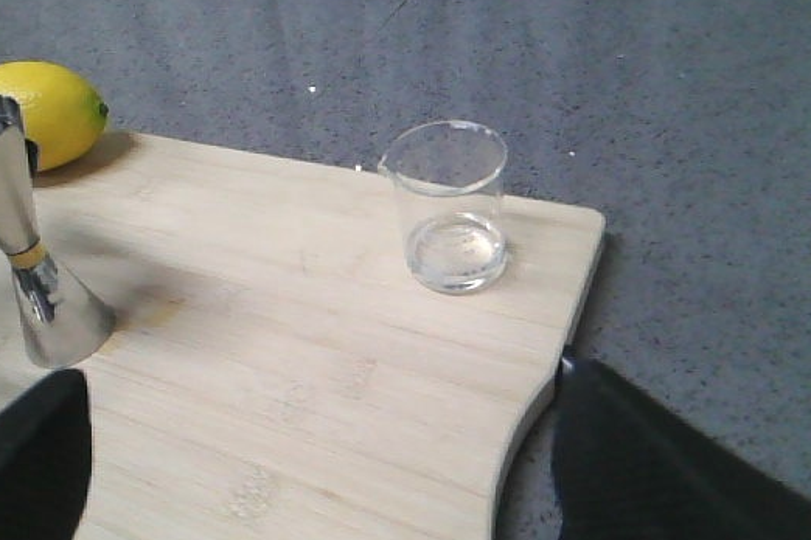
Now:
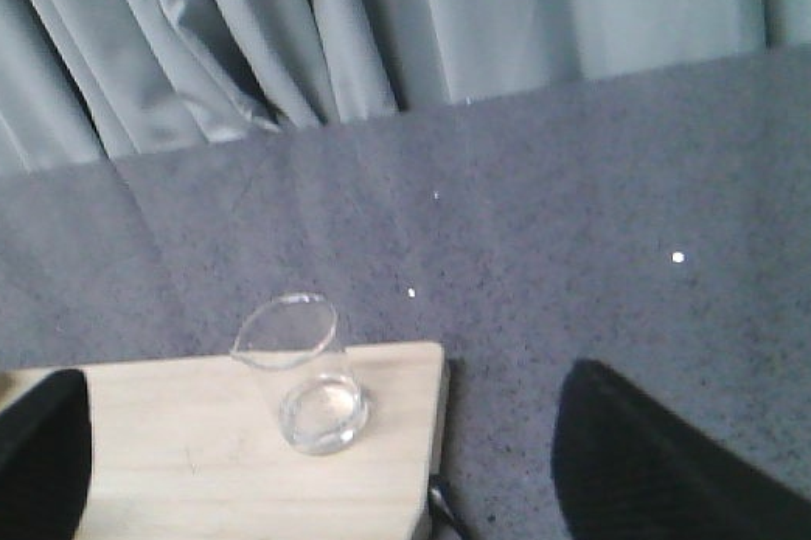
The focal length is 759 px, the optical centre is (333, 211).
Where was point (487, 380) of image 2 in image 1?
[645, 265]
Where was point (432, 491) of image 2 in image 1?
[564, 361]
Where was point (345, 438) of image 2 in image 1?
[476, 283]
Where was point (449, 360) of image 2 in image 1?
[606, 234]
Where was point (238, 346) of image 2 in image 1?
[386, 160]
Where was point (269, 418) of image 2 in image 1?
[393, 242]
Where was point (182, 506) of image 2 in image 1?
[288, 305]
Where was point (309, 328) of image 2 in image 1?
[470, 161]
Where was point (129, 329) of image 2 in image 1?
[255, 121]
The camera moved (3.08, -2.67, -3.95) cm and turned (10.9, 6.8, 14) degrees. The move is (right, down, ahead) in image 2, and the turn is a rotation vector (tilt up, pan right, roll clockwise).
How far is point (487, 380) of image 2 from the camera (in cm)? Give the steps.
In image 1: (645, 265)
Lens distortion: small
With the camera's turn undone = (645, 265) rotated by (-10.9, -6.8, -14) degrees = (571, 341)
Shift in x = 571 − 487 = 84 px
Pixels from centre = 571 − 333 = 238 px
Depth = (focal length × move right − pixels from centre × move ahead) / shift = (759 × 3.08 − 238 × (-3.95)) / 84 = (2337.72 − (-940.1)) / 84 = 3277.82 / 84 = 39.0 cm
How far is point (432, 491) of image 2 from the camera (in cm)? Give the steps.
In image 1: (564, 361)
Lens distortion: small
With the camera's turn undone = (564, 361) rotated by (-10.9, -6.8, -14) degrees = (525, 458)
Shift in x = 525 − 432 = 93 px
Pixels from centre = 525 − 333 = 192 px
Depth = (focal length × move right − pixels from centre × move ahead) / shift = (759 × 3.08 − 192 × (-3.95)) / 93 = (2337.72 − (-758.4)) / 93 = 3096.12 / 93 = 33.3 cm
